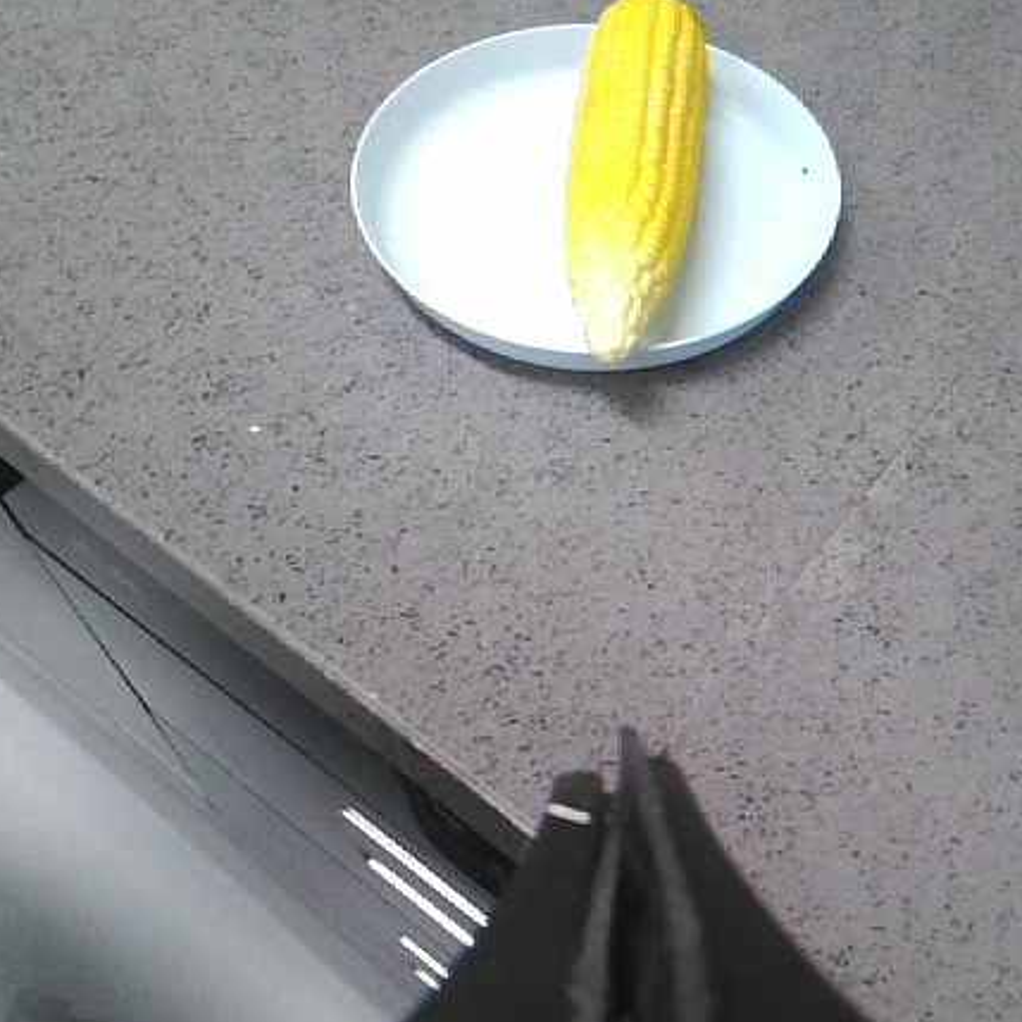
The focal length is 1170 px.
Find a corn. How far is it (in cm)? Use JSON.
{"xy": [639, 129], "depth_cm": 41.1}
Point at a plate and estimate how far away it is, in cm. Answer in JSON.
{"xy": [458, 170], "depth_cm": 46.6}
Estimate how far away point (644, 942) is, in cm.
8.7
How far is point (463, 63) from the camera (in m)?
0.481
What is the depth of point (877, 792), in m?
0.333
